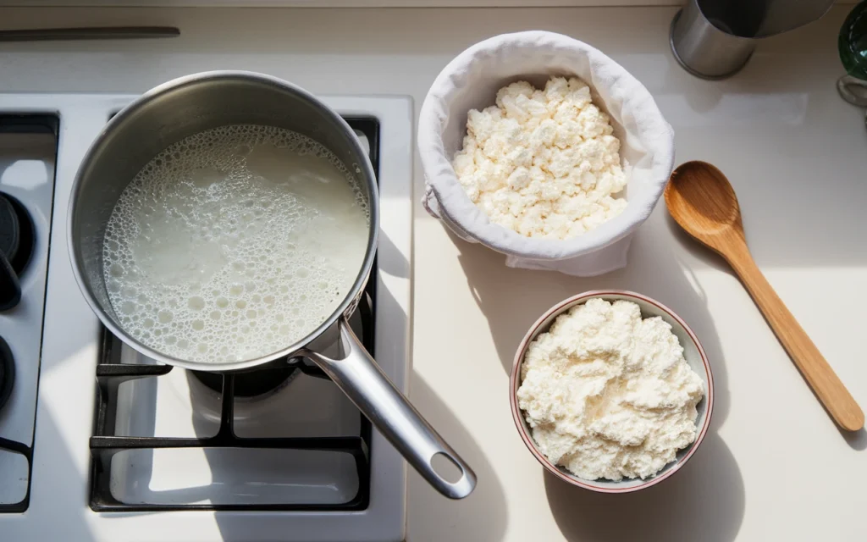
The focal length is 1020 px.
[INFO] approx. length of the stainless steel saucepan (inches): 13.6
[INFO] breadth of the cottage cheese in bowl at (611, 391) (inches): 5.4
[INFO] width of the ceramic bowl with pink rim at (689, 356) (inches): 5.6
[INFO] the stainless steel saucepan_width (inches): 8.1
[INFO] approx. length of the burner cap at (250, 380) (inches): 2.8
